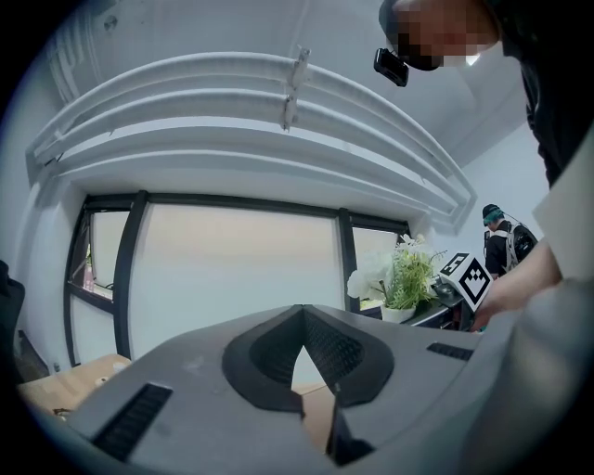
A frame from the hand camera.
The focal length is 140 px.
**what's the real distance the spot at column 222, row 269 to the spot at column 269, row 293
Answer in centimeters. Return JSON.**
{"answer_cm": 33.8}

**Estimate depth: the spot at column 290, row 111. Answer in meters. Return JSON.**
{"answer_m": 0.562}

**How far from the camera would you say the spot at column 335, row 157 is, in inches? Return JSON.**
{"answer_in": 34.9}

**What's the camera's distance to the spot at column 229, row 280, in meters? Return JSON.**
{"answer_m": 0.804}

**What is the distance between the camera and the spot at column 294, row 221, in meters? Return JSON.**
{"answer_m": 1.061}

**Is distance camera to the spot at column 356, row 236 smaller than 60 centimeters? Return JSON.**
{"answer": false}

